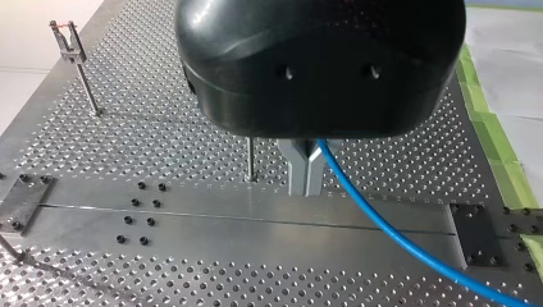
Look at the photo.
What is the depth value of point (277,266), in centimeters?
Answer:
Maybe 49.6 centimeters.
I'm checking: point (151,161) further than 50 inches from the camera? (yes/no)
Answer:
no
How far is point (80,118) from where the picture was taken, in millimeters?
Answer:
Roughly 667 millimeters.
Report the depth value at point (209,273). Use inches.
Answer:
Somewhere near 19.2 inches.
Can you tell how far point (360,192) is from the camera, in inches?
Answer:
It's roughly 22.8 inches from the lens.
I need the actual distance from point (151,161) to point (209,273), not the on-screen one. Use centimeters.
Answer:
Estimated: 21.5 centimeters.
